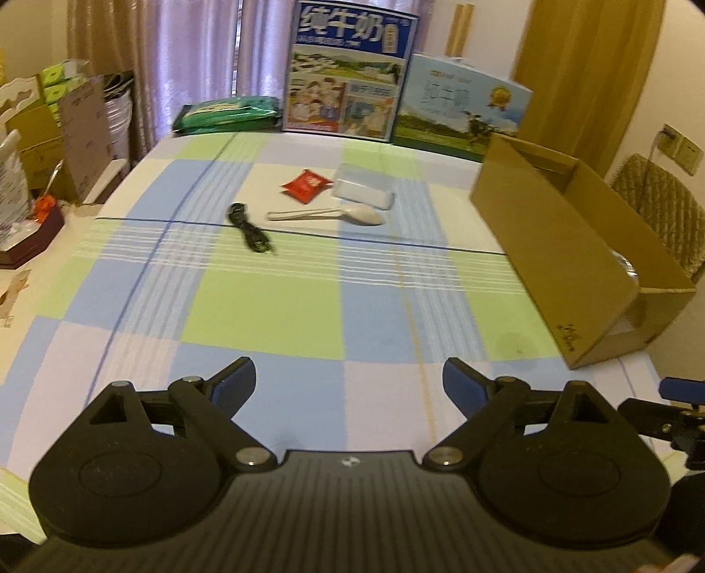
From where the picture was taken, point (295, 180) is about 17.4 in away.
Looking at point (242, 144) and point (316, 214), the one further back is point (242, 144).
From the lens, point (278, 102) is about 23.0 in away.
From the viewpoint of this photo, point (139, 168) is 17.4 in away.
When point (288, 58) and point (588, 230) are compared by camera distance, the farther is point (288, 58).
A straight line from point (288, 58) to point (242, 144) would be 7.2 in long.
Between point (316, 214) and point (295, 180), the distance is 2.6 in.
